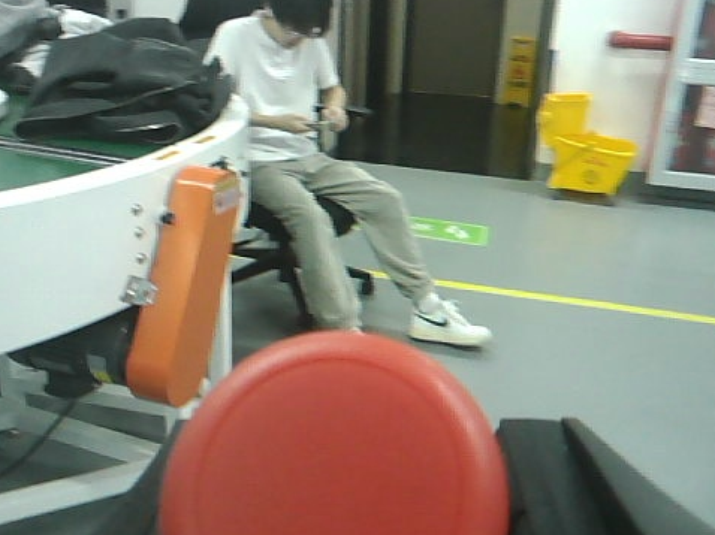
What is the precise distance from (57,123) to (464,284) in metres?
1.79

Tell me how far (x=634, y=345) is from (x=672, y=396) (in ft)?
1.07

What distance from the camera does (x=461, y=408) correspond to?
8.7cm

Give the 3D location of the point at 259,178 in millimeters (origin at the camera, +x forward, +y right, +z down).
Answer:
(2444, -321, -292)

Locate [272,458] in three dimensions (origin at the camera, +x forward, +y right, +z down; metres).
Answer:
(0.083, -0.009, 0.022)

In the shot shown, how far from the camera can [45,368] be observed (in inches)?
55.32

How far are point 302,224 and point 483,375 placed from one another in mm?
736

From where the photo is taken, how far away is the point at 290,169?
251.2 cm

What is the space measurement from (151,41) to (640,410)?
166.6 cm

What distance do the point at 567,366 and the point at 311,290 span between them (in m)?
0.87

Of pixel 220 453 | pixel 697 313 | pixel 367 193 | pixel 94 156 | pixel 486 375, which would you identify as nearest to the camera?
pixel 220 453

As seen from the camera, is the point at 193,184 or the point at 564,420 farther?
the point at 193,184

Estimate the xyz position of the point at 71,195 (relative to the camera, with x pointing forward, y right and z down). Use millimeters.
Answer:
(1169, -443, -112)

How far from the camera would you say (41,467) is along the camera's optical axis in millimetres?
1825

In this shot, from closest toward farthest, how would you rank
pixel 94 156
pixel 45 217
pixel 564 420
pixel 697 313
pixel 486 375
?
pixel 564 420
pixel 45 217
pixel 94 156
pixel 486 375
pixel 697 313

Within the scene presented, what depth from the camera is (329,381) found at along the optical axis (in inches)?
3.43

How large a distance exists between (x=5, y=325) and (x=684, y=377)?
6.614 feet

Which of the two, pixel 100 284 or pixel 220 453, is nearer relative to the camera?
pixel 220 453

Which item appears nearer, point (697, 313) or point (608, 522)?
point (608, 522)

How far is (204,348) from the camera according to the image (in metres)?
1.41

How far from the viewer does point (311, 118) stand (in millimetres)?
2664

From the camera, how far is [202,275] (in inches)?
53.24

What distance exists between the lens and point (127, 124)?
1.57 metres
